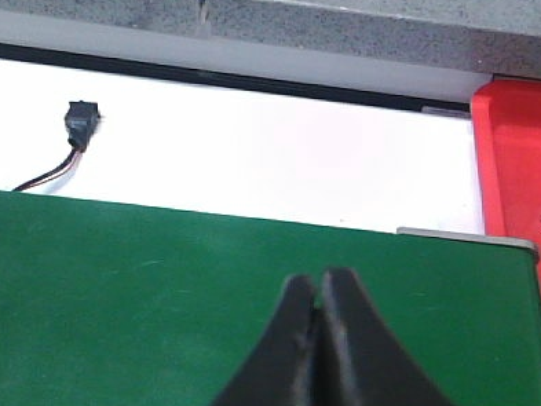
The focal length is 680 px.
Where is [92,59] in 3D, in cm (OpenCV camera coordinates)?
(-14.4, -11.7, 55.6)

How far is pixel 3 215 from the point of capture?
1.227 feet

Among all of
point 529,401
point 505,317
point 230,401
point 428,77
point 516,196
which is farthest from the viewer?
point 428,77

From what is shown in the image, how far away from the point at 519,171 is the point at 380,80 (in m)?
0.126

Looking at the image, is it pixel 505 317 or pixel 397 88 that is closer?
pixel 505 317

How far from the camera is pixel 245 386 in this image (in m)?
0.081

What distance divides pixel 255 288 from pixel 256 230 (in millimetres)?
35

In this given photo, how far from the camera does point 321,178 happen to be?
48.9cm

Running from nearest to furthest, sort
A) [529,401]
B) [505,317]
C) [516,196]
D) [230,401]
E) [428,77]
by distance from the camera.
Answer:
[230,401] < [529,401] < [505,317] < [516,196] < [428,77]

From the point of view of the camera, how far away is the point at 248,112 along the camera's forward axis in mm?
527

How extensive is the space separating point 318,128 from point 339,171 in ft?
0.147

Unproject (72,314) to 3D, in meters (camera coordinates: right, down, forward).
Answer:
(-0.095, 0.053, 0.341)

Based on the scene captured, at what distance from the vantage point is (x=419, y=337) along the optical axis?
0.337m

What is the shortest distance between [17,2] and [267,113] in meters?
0.199

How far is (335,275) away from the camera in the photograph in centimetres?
11.0

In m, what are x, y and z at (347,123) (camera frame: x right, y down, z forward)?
(0.060, -0.062, 0.523)

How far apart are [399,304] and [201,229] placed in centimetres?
11.2

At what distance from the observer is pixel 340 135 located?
0.515 meters

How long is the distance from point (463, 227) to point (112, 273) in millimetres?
240

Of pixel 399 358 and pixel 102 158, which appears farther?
pixel 102 158

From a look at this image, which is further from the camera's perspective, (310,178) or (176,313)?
(310,178)

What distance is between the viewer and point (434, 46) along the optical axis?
469mm

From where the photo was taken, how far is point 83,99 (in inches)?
20.87
